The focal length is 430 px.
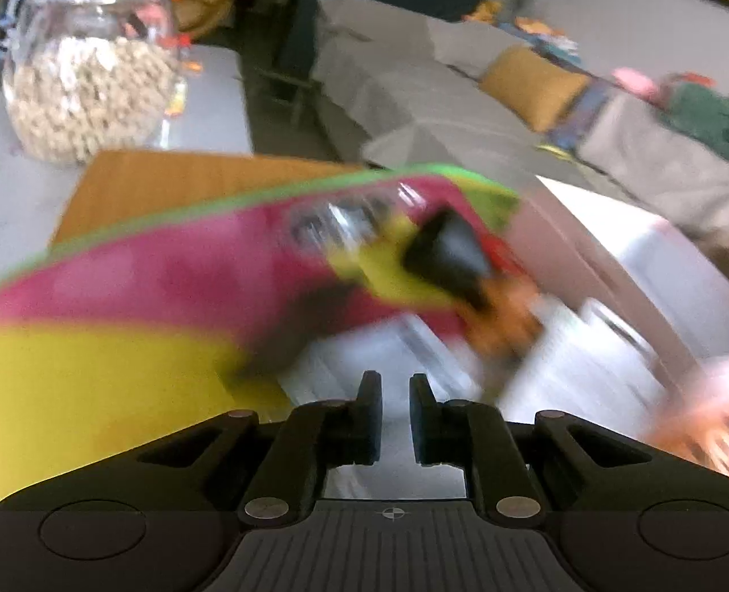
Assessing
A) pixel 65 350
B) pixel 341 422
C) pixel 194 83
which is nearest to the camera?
pixel 341 422

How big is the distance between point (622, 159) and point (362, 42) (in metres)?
1.238

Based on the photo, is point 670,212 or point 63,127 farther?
point 670,212

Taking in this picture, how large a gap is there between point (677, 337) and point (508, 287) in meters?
0.103

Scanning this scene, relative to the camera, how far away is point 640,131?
0.993 metres

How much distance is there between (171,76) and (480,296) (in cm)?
52.4

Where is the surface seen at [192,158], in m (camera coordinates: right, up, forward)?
(-0.146, 0.114, 0.325)

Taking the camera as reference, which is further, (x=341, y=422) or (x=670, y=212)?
(x=670, y=212)

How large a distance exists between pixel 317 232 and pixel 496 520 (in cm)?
20.5

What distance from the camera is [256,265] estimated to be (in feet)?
0.769

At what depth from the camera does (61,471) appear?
0.377ft

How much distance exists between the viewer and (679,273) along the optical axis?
0.350 metres

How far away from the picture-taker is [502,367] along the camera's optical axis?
0.219 metres

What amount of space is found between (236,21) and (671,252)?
12.380ft

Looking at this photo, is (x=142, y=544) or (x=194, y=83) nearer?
(x=142, y=544)

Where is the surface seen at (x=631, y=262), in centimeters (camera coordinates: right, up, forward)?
(28.5, 3.4, 39.3)

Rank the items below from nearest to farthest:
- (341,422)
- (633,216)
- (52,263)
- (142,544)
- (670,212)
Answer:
(142,544) < (341,422) < (52,263) < (633,216) < (670,212)

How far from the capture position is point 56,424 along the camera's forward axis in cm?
12.7

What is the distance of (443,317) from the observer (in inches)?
9.81

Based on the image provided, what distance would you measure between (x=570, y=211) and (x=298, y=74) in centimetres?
194.8

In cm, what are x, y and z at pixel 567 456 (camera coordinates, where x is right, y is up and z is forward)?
(3.8, -3.1, 7.1)

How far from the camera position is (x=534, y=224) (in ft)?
1.002

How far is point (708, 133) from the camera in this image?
0.755 metres
